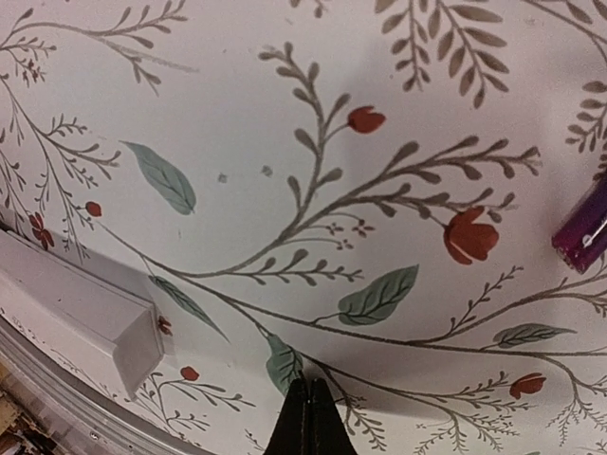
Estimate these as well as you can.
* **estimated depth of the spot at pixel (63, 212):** 96mm
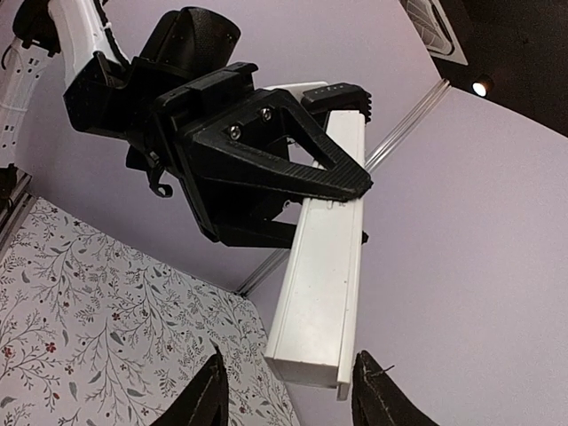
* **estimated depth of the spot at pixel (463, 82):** 2457mm
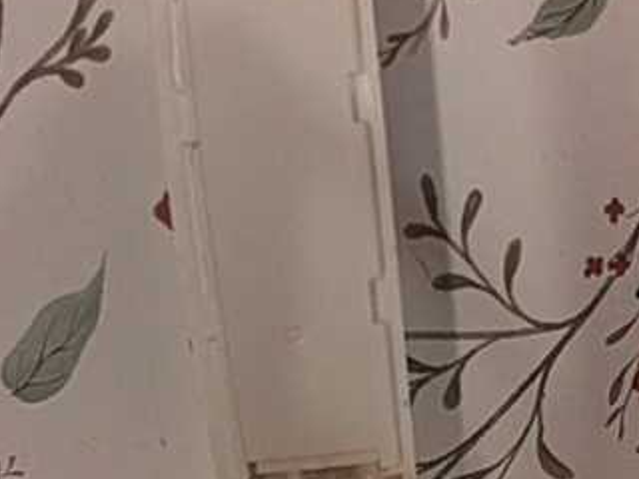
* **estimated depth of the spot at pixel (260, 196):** 87mm
